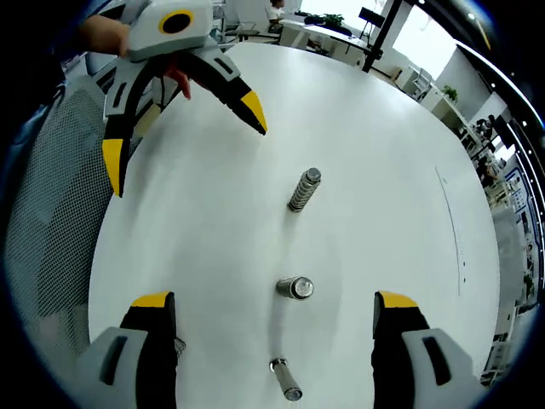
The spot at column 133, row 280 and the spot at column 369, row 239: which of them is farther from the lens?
The spot at column 369, row 239.
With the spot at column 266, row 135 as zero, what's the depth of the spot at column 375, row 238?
-3.4 centimetres.
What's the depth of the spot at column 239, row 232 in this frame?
16.6 centimetres.
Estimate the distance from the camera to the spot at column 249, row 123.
17.4 centimetres.
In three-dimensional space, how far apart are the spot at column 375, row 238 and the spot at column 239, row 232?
15.2 centimetres.
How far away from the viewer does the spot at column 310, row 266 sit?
16.3 centimetres.
